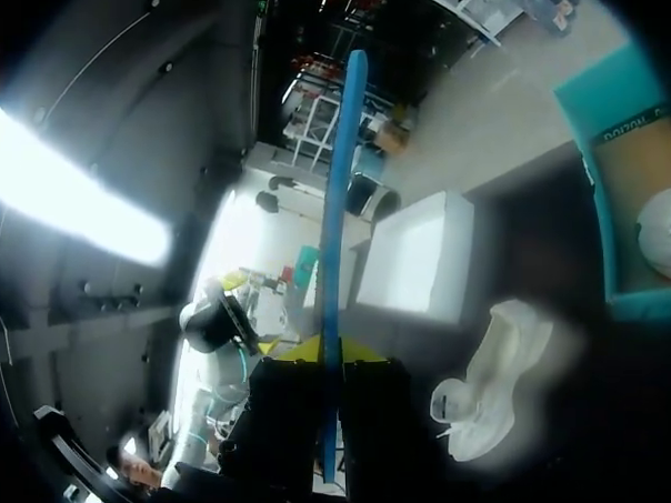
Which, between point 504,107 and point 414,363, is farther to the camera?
point 504,107

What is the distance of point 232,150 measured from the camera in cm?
455.7

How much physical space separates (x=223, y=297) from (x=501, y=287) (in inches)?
19.49

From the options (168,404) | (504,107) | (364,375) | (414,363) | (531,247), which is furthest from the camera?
(168,404)

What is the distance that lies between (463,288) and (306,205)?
4.64 metres

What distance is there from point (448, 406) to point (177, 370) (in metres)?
5.59

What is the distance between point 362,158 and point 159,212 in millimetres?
3553

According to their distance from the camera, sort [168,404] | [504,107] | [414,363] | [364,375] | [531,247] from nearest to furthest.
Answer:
[364,375] < [531,247] < [414,363] < [504,107] < [168,404]

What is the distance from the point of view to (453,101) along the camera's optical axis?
1956 mm

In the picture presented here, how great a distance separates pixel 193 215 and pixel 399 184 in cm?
405.2

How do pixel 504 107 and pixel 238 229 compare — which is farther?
pixel 238 229

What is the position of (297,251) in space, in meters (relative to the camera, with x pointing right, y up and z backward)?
(-0.774, -0.001, -4.699)

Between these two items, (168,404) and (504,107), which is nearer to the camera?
(504,107)

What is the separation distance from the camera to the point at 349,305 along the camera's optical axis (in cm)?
110.0

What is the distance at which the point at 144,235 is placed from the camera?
2750 mm

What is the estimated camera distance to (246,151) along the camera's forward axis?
15.694 ft

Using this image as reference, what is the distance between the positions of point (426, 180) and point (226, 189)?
13.278 feet

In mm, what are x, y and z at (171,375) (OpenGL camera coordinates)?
(-3646, -2786, -3737)

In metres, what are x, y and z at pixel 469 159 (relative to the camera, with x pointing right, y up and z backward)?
(1.102, 0.755, -1.595)

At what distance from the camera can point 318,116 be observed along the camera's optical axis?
3602 millimetres

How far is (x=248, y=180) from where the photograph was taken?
4737 mm

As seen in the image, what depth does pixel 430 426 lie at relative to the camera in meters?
0.38

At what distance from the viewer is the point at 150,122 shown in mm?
1928
